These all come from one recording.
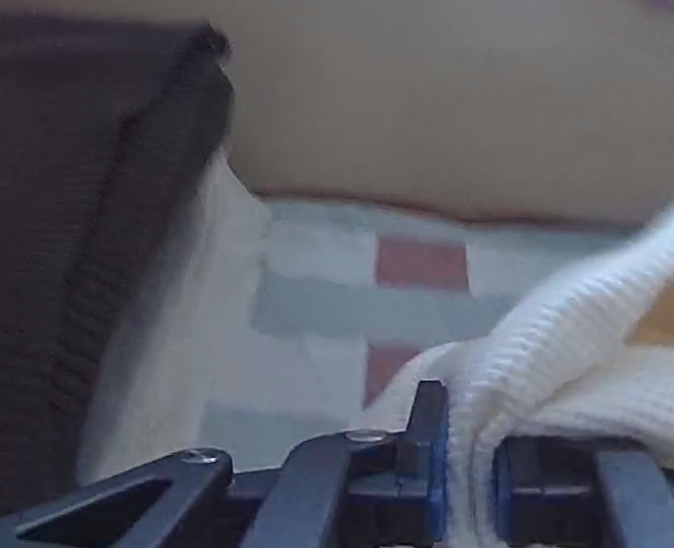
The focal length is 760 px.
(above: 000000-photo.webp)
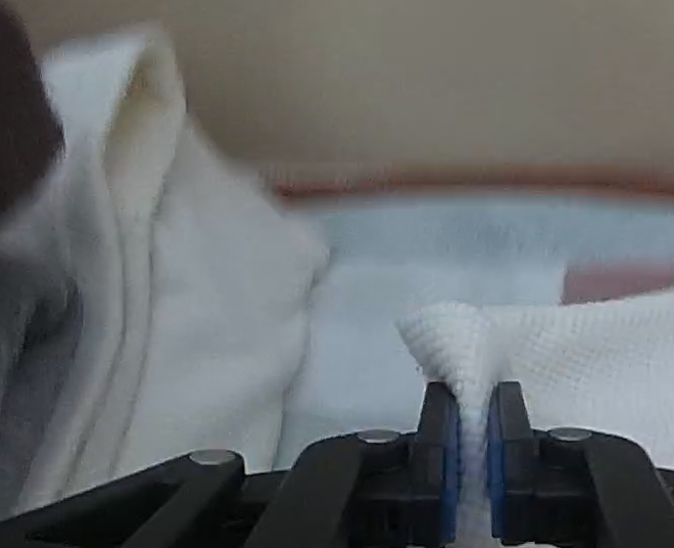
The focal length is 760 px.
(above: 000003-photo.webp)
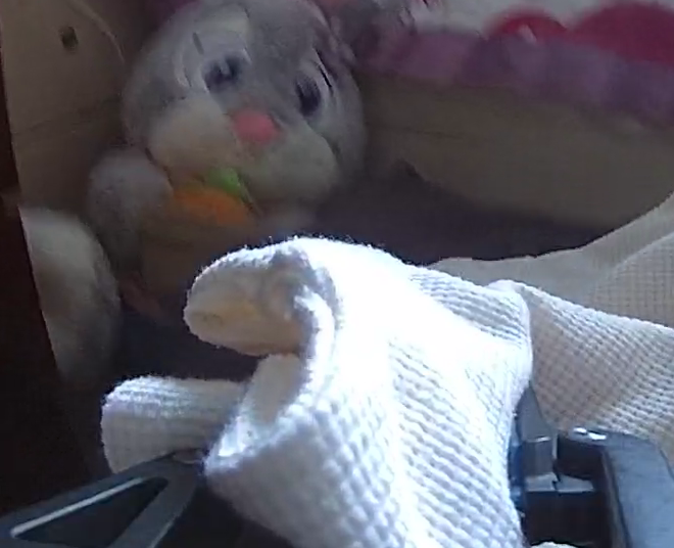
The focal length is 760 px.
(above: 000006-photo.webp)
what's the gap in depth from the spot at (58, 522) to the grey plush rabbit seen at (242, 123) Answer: ~50.1 centimeters
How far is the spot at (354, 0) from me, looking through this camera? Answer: ~64.7 centimeters
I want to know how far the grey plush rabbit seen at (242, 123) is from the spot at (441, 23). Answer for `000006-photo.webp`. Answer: ~19.0 centimeters
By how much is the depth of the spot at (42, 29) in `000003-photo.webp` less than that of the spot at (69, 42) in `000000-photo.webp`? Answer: 10.4 centimeters
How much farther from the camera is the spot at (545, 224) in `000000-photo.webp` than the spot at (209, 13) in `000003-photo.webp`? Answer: 35.0 centimeters
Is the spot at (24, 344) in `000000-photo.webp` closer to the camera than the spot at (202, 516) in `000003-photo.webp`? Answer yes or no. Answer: No
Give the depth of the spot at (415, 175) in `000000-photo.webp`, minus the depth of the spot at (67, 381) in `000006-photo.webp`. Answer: 13.9 centimeters
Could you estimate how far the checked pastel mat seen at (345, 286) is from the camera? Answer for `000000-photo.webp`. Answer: ~56.0 centimeters
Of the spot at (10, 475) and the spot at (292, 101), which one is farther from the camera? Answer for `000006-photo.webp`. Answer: The spot at (292, 101)
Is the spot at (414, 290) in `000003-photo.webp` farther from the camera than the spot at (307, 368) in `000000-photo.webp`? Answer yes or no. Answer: No
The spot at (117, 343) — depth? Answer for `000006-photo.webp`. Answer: ~53.8 centimeters
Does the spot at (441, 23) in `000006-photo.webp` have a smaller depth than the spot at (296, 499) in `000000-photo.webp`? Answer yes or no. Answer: No
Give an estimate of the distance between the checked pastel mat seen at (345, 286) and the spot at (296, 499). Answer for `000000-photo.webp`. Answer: ~47.1 centimeters
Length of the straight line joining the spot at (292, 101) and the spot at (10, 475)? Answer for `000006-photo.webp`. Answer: ~36.6 centimeters
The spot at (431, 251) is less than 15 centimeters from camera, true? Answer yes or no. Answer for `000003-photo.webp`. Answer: No
